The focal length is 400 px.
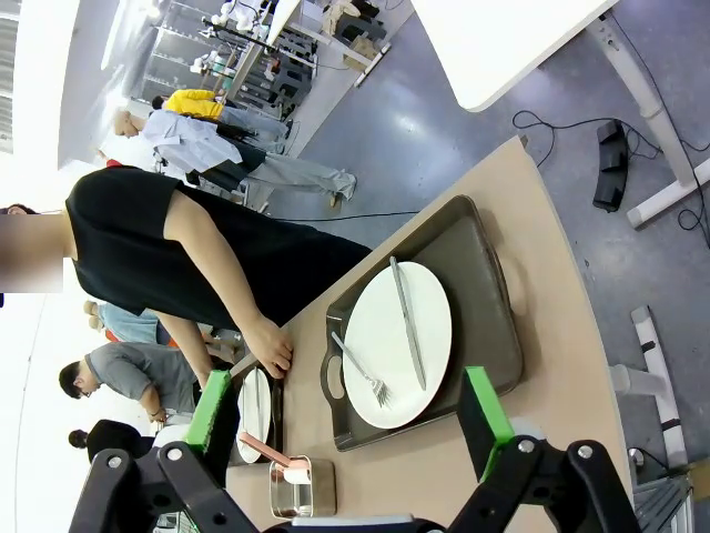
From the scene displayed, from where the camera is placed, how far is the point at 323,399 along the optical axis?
78.0cm

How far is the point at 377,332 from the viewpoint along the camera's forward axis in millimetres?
662

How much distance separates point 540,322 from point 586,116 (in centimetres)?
133.3

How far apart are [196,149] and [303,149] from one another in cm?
173.0

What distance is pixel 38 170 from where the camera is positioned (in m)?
3.86

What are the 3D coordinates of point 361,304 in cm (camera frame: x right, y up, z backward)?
(1.0, -5.3, -70.4)

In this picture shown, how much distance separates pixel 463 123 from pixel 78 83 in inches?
167.52

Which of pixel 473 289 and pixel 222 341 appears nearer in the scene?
pixel 473 289

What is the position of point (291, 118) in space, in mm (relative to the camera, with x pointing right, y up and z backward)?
(-747, 1807, -4416)

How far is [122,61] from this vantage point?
13.623 ft

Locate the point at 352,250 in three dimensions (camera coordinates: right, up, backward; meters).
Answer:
(-0.009, 0.065, -1.096)

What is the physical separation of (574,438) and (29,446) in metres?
5.12

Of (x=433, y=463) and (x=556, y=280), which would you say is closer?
(x=556, y=280)

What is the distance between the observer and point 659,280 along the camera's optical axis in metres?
1.00

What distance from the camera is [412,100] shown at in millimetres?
2324

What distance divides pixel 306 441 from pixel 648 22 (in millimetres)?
1896

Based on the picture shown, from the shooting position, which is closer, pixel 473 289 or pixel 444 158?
pixel 473 289

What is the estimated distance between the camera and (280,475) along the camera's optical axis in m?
0.77

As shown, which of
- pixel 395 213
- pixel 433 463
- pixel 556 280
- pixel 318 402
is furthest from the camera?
pixel 395 213

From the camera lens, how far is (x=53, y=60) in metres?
2.79

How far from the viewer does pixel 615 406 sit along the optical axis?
1.075 feet

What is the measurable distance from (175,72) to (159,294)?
17.999ft

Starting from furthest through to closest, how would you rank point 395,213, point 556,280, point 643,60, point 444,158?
1. point 395,213
2. point 444,158
3. point 643,60
4. point 556,280
